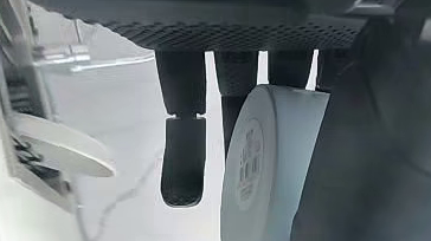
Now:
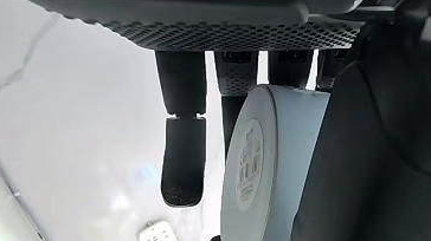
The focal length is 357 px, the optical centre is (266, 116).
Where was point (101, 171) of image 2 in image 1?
out of view
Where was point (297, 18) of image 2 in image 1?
on the gripper
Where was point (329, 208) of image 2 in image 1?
on the gripper
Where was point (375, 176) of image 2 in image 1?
on the gripper
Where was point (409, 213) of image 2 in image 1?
on the gripper
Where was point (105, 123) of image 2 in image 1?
out of view
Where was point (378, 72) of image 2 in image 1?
on the gripper
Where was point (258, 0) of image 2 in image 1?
on the gripper
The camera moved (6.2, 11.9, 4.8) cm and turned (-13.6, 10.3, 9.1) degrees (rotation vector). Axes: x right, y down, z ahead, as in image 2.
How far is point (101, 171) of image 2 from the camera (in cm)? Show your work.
Same point in image 1: out of view, so can't triangulate
Depth by eye ≈ 71.0 cm
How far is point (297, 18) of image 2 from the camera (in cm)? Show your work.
Same point in image 1: it moves with the camera, so can't triangulate
Depth by eye ≈ 6.7 cm
